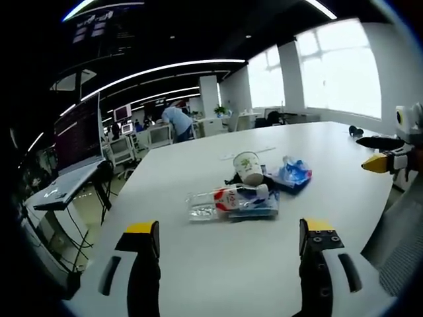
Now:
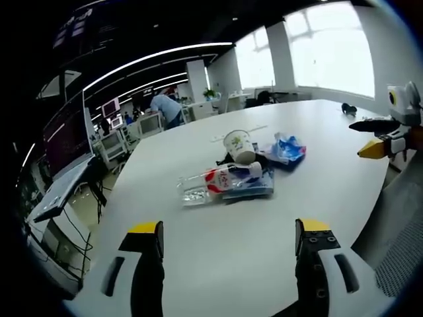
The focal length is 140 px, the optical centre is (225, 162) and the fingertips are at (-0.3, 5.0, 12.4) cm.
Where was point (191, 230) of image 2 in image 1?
[196, 244]
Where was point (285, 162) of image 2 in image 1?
[291, 185]
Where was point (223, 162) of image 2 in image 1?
[232, 182]
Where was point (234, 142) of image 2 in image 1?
[243, 164]
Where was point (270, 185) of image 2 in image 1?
[275, 207]
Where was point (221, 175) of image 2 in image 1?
[229, 194]
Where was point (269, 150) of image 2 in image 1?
[277, 173]
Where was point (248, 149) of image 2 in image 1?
[256, 171]
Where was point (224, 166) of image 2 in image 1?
[233, 186]
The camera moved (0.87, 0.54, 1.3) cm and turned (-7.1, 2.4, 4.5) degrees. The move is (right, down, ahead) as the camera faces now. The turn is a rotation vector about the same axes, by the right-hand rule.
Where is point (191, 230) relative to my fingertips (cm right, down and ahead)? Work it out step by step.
Same point in image 1: (196, 244)
Lens distortion: too large to triangulate
Estimated depth ~ 22.5 cm
Right of the camera ~ -6.2 cm
Down from the camera ~ 12.1 cm
From the fingertips = (right, down, depth) - fingertips = (-6.2, 12.1, 22.5) - (-0.3, 5.0, 12.4) = (-5.9, 7.1, 10.1) cm
Would the fingertips close on that exact spot? no
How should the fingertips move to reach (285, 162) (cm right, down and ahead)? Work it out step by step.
Same point in image 1: (291, 185)
Lens distortion: small
Without the rotation = (291, 185) rotated by (7.1, -2.4, -4.5) degrees = (284, 162)
Disparity in x = 284 - 285 = -1 px, too small to triangulate
Estimated depth ~ 31.0 cm
Right of the camera ~ 14.1 cm
Down from the camera ~ -0.1 cm
From the fingertips = (right, down, depth) - fingertips = (14.1, -0.1, 31.0) - (-0.3, 5.0, 12.4) = (14.4, -5.1, 18.6) cm
Would the fingertips close on that exact spot? no
